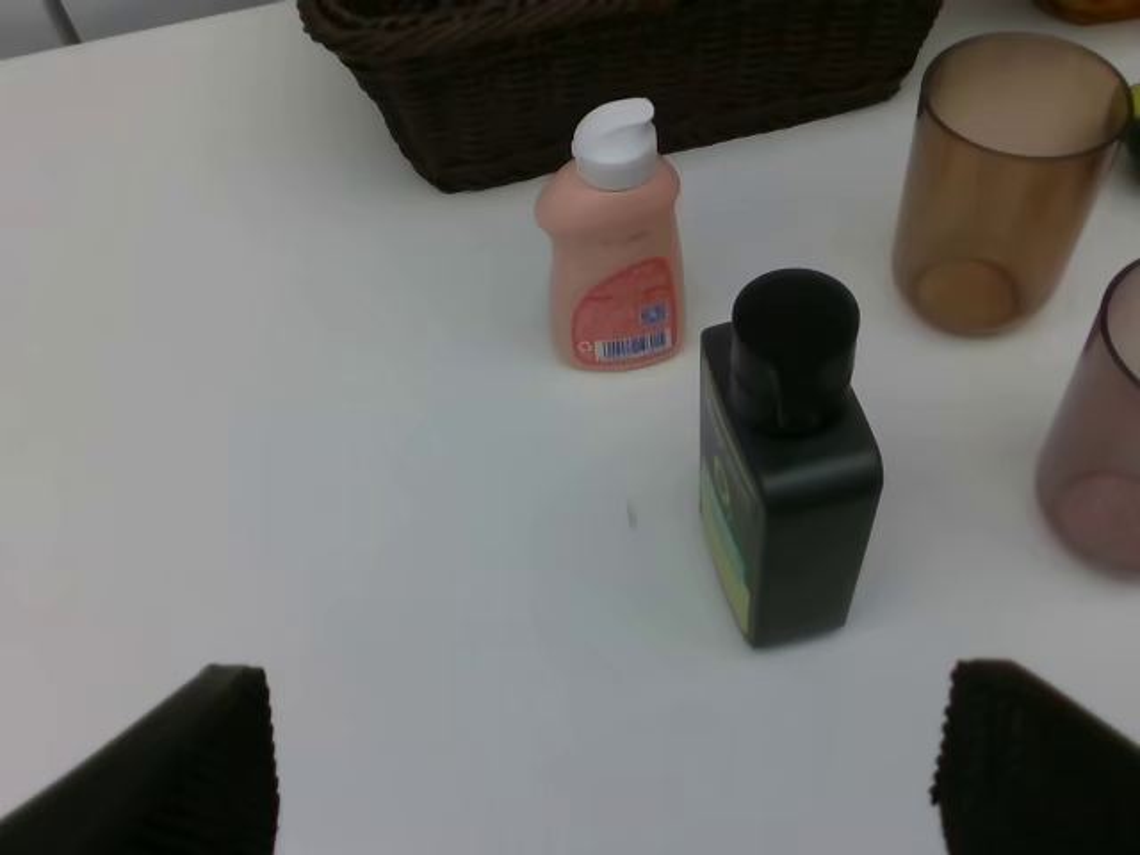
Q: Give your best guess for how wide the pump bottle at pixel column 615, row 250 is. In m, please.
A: 0.048 metres.
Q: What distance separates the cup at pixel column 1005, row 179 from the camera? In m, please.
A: 0.365 metres.
